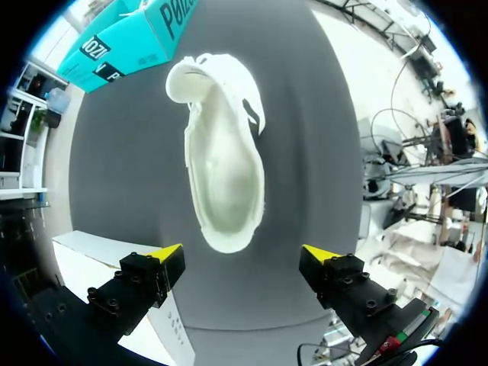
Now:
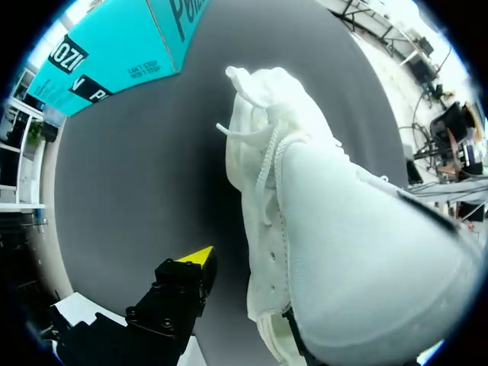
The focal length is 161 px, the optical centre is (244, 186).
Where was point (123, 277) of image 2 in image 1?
[118, 195]
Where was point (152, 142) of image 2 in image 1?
[151, 102]
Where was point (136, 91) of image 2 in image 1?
[141, 73]
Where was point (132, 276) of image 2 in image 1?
[124, 192]
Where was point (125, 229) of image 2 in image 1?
[126, 156]
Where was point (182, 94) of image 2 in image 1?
hidden
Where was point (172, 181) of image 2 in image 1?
[160, 123]
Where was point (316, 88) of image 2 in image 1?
[261, 64]
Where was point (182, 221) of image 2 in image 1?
[163, 145]
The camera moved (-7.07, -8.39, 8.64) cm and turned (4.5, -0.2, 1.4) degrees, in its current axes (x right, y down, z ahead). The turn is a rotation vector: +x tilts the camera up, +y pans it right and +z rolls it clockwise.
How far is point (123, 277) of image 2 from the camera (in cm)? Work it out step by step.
Match in image 1: (118, 195)
Lens distortion: too large to triangulate
Estimated depth ~ 14.9 cm
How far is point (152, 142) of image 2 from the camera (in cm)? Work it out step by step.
Match in image 1: (151, 102)
Lens distortion: too large to triangulate
Estimated depth ~ 16.4 cm
